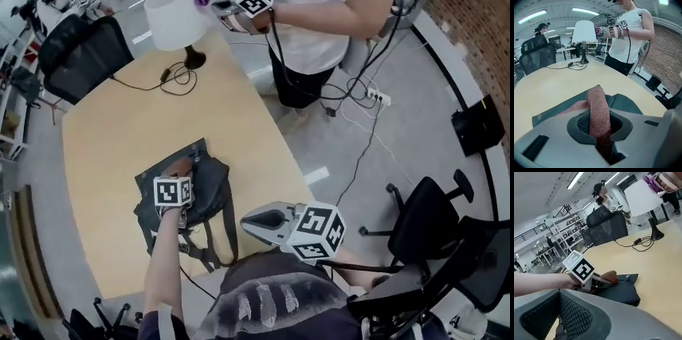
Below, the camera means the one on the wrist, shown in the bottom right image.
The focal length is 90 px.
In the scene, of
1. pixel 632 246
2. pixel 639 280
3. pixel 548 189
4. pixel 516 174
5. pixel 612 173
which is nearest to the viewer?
pixel 639 280

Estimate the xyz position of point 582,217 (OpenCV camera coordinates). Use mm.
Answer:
(-703, -1949, 4224)

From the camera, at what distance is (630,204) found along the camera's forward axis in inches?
21.98

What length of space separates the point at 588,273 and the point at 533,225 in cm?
434.8

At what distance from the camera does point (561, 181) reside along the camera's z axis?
2275 millimetres

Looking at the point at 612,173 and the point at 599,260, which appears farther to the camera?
the point at 612,173

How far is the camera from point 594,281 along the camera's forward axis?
1.012 feet

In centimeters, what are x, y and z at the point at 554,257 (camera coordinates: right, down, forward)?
(-185.9, 7.7, 355.2)

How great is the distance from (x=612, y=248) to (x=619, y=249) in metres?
0.114

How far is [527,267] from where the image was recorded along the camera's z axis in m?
2.942

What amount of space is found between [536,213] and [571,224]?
5.460ft

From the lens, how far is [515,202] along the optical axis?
161.7 centimetres

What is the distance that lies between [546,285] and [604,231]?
100.9cm

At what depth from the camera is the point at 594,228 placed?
1.169 meters

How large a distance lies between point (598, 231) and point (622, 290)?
944 millimetres

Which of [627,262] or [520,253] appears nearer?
[627,262]

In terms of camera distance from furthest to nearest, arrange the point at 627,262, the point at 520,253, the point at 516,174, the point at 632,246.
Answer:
the point at 520,253 → the point at 516,174 → the point at 632,246 → the point at 627,262

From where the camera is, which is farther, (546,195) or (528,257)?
(528,257)

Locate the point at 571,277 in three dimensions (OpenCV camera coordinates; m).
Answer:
(-0.082, 0.072, 0.279)

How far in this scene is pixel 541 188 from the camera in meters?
2.001

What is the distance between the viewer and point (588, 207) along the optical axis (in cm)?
450.9

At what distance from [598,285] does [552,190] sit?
3.769 m

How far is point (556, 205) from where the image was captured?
3.553 meters
